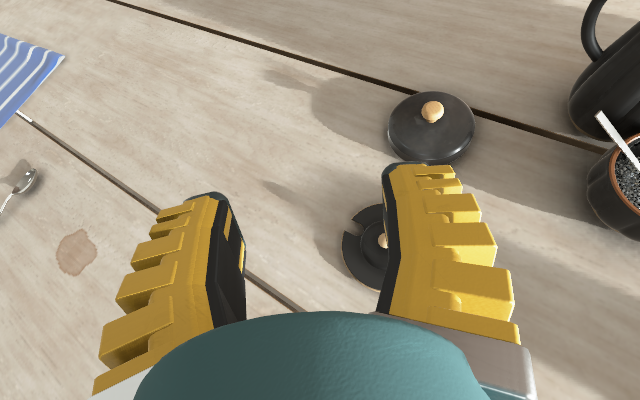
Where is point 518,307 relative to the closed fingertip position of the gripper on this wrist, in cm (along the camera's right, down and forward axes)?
(17.6, 8.4, 14.2)

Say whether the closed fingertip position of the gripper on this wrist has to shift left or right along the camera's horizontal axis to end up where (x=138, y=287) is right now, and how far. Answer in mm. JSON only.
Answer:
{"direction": "left", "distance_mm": 43}

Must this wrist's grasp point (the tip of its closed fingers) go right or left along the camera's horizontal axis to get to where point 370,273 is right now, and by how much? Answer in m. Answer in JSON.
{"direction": "right", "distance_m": 0.053}

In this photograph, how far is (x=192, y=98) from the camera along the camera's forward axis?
45.0 centimetres

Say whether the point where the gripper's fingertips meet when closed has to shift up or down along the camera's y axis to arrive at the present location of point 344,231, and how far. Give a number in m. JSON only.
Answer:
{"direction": "down", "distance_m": 0.024}

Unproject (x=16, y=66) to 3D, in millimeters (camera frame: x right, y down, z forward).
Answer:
(-601, -264, 594)

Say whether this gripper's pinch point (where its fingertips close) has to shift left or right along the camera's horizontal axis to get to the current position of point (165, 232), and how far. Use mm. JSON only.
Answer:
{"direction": "left", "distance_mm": 48}

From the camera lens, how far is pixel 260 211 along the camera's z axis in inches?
13.86

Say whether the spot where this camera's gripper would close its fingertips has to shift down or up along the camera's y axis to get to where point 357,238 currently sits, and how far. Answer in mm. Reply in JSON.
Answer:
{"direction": "down", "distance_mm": 30}

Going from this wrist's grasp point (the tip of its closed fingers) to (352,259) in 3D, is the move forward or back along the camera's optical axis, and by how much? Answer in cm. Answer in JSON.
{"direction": "forward", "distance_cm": 18.2}

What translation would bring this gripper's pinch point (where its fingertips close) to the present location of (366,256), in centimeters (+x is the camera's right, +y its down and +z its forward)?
(5.0, 4.6, 17.7)

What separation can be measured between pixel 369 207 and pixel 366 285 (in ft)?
0.262

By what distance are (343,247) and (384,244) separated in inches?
1.83

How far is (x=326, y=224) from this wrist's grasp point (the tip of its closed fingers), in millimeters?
211

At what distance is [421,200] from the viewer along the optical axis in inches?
3.59

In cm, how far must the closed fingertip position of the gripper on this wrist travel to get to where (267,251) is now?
22.5

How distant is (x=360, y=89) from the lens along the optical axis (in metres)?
0.387

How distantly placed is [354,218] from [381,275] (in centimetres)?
6.4

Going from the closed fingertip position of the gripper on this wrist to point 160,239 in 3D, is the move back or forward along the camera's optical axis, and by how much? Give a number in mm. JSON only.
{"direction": "back", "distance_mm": 23}

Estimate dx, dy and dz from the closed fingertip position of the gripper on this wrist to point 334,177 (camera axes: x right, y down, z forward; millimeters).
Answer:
(21, -35, 229)
